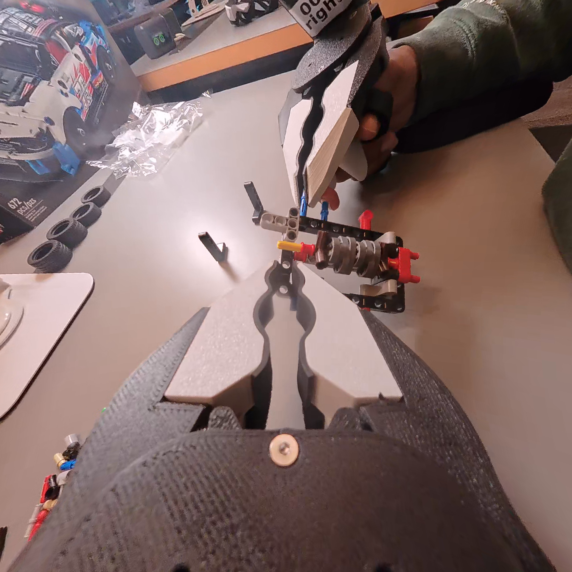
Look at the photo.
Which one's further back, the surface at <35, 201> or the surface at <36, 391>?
The surface at <35, 201>.
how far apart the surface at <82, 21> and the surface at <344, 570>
0.740 m.
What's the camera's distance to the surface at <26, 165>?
0.390 m.
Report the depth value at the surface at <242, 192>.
0.314 m.
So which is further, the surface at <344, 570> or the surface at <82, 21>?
The surface at <82, 21>.
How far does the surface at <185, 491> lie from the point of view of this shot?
0.044 m.
